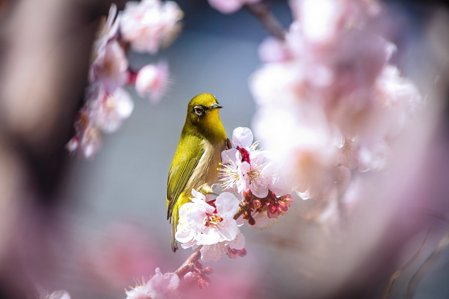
Side to side, the width of the blossom cluster at pixel (227, 204) is about 4.9 centimetres.
In camera coordinates, the yellow-green bird at pixel (195, 156) has a depth of 28.2 centimetres.
The range from the camera to the blossom cluster at pixel (227, 204) is 26.4 centimetres.
